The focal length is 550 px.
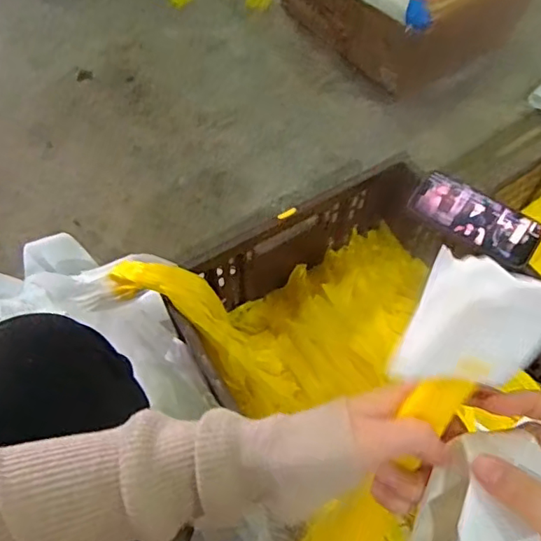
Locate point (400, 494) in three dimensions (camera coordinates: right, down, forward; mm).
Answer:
(71, 123, 293)

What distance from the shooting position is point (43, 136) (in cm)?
111.5

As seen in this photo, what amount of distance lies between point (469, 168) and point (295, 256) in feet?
1.376

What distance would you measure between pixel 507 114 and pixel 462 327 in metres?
0.989

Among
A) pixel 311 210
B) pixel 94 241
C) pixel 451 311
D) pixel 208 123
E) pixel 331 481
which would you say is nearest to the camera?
pixel 451 311

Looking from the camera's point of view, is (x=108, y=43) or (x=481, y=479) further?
(x=108, y=43)

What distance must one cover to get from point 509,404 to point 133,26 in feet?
4.078

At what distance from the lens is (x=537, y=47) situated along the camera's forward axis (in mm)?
1200

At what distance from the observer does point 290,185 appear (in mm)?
1064

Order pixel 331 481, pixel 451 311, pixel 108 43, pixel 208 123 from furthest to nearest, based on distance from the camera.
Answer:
pixel 108 43 > pixel 208 123 > pixel 331 481 > pixel 451 311

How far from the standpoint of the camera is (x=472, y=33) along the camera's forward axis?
1072mm

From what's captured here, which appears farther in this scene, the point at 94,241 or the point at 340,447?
the point at 94,241

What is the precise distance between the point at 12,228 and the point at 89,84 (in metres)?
0.355

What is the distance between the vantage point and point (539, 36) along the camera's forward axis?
121.7 centimetres

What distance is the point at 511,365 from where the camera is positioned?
284 millimetres

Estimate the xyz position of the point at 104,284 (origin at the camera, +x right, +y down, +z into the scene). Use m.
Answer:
(-0.215, 0.019, 0.706)

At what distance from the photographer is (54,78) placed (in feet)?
3.874

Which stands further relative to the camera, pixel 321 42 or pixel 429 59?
pixel 321 42

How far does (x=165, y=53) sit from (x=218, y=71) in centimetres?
13.1

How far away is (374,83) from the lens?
45.43 inches

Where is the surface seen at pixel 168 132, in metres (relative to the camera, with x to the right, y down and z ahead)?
(-0.199, -0.265, 1.091)

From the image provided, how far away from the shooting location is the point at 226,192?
105.2 cm

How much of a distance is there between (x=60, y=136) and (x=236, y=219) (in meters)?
0.400
